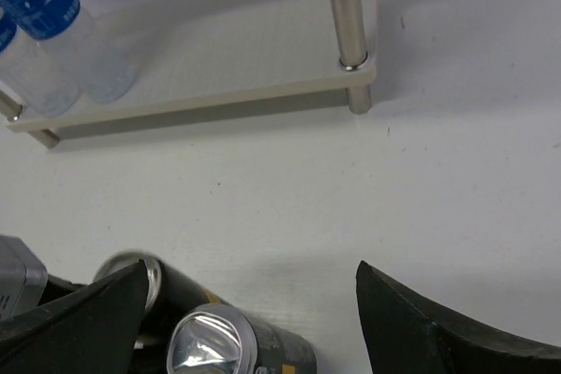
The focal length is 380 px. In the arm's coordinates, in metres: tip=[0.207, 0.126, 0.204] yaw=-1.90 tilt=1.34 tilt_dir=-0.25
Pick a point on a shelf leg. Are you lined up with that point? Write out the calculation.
Shelf leg: at (353, 48)
Going straight down, the gripper lands at: (337, 346)
Gap right in the picture ≈ 0.050 m
Gap up in the picture ≈ 0.243 m
Picture right, in the arm's axes = (cos(yaw), sin(yaw)) = (cos(-1.90), sin(-1.90)) = (-0.323, -0.946)
Picture up, in the arm's axes = (-sin(yaw), cos(yaw)) = (0.946, -0.323)
Move = gap right × picture right + gap up × picture up = 0.050 × (-0.323, -0.946) + 0.243 × (0.946, -0.323) = (0.214, -0.126) m
New position = tip + move = (0.207, 0.126) + (0.214, -0.126) = (0.421, 0.000) m
Distance to move = √(0.214² + (-0.126)²) = 0.248 m
Lined up (within 0.02 m)? 0.248 ≥ 0.02, so no
